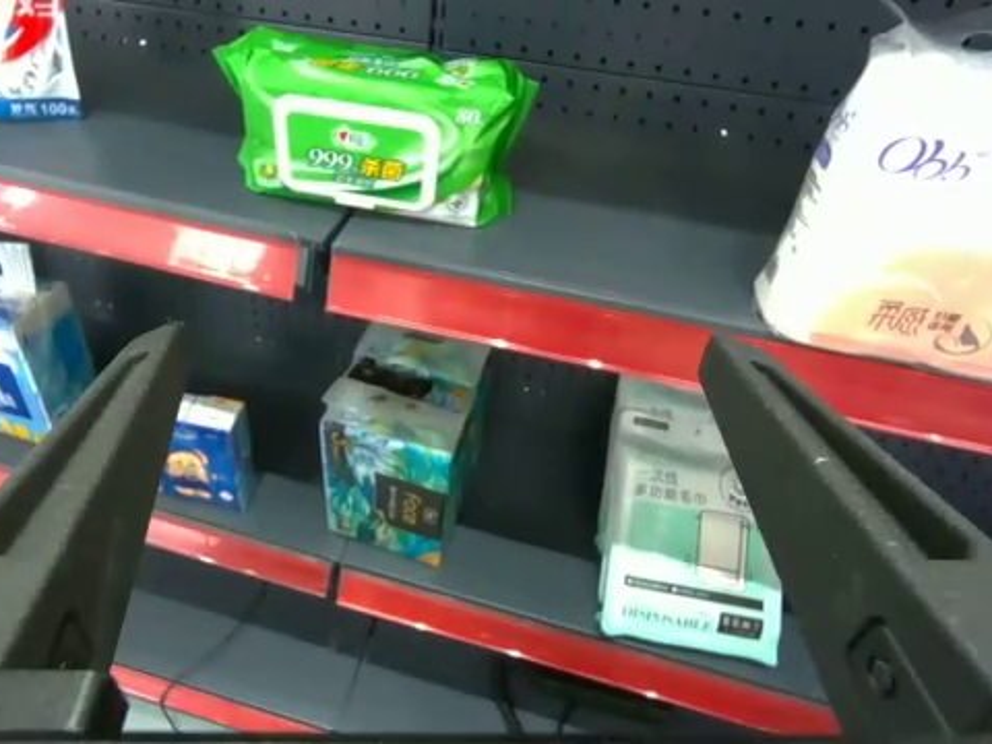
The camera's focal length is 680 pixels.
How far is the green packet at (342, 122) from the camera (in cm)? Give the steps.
True size ≈ 18.0 cm
Edge pixels: (245, 109), (509, 146)
Size in the image = √((509 - 245)² + (146 - 109)²) = 267 px
Depth = focal length × true size / size in the image = 680 × 18.0 / 267 = 45.8 cm
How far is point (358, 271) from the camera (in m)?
0.457
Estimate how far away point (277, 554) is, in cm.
71.2
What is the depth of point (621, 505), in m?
0.689
